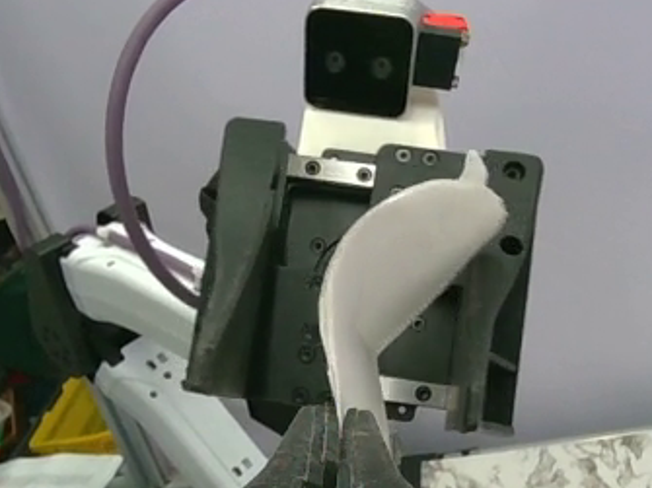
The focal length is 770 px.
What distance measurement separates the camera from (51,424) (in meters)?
2.286

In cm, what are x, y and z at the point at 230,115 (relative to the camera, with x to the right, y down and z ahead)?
(-8.9, -11.9, 74.4)

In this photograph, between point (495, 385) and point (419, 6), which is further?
point (419, 6)

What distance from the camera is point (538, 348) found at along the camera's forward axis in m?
0.809

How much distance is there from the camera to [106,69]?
738mm

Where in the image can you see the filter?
(396, 273)

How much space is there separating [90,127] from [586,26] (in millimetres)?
469

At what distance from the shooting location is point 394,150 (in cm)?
28.8

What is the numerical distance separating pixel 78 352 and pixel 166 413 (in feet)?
0.258

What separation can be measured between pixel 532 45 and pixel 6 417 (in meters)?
2.238

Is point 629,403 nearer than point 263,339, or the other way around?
point 263,339

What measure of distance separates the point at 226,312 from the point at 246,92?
21.38 inches

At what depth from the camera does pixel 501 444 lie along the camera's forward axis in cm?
86.2

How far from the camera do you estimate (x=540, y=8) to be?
67.4 centimetres

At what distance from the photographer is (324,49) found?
0.979 ft

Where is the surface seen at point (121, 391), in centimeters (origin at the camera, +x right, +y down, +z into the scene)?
(-15.5, 11.3, 58.0)

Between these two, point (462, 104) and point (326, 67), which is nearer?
point (326, 67)

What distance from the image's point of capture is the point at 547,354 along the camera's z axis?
811 mm
